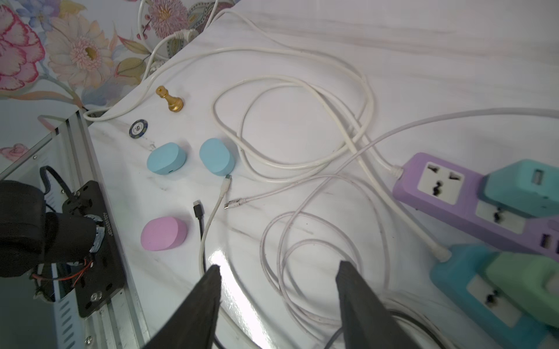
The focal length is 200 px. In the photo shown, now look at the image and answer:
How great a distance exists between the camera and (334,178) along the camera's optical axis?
25.6 centimetres

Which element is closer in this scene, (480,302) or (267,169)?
(480,302)

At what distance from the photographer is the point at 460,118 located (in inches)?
9.70

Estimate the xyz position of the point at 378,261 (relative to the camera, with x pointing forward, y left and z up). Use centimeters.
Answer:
(21.3, -11.6, -9.6)

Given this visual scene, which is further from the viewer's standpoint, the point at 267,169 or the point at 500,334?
the point at 267,169

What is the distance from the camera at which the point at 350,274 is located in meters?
0.083

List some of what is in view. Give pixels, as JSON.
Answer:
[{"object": "black cable plug", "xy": [198, 209]}, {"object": "white cable plug", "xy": [227, 178]}]

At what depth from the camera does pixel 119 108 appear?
0.423 metres

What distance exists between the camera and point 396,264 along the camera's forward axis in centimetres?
20.8

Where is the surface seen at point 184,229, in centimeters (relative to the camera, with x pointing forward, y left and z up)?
(27.6, 12.5, -8.2)

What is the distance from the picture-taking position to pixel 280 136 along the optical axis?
0.986ft

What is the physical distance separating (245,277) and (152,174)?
228mm

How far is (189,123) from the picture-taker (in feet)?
1.171

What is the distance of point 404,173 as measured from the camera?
0.219 meters

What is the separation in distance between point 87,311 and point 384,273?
1.265 feet

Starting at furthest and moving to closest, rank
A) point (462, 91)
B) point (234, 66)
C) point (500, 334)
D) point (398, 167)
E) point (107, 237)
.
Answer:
point (234, 66), point (107, 237), point (462, 91), point (398, 167), point (500, 334)

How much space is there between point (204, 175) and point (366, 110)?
0.260 m

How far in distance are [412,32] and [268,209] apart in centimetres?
34.3
